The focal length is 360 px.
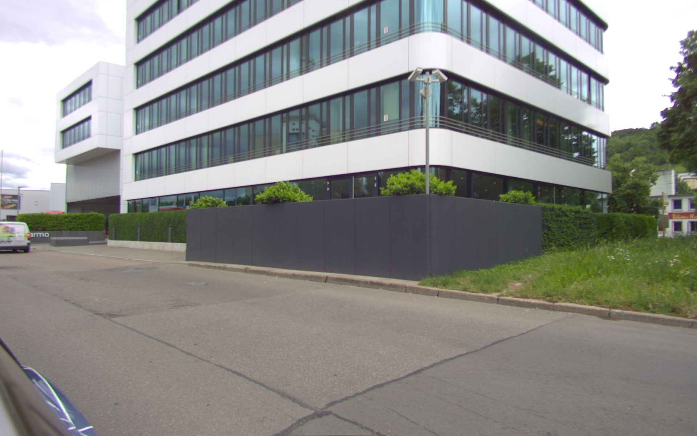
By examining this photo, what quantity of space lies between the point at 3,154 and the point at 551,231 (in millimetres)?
50047

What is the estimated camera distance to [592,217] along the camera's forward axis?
1498cm

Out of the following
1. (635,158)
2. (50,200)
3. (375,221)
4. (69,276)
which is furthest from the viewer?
(50,200)

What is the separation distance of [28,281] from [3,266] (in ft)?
19.8

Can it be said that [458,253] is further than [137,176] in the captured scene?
No

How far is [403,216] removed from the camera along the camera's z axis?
8.05 m

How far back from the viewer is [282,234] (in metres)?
10.5

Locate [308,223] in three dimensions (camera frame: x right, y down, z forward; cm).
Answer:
(-94, 19, 987)

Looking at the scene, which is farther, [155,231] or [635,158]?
[635,158]

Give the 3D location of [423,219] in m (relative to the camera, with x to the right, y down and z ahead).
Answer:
(1.73, 0.05, 7.77)

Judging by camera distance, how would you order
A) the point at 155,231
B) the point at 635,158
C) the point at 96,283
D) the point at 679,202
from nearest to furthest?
the point at 96,283 < the point at 155,231 < the point at 635,158 < the point at 679,202

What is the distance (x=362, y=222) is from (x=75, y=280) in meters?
7.88

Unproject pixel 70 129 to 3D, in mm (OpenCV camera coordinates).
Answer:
(-29493, -9183, 39176)

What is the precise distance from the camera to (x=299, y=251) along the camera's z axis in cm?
1006

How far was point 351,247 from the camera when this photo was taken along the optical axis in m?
8.97

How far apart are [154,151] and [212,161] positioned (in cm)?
841

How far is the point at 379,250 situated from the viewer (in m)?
8.44

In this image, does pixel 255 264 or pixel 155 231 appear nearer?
pixel 255 264

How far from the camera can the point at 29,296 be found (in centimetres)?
763

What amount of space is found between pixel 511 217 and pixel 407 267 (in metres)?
4.06

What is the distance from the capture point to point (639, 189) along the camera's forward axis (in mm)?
46118

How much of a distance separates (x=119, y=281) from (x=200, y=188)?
1387 centimetres

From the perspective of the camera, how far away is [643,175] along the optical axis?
151ft
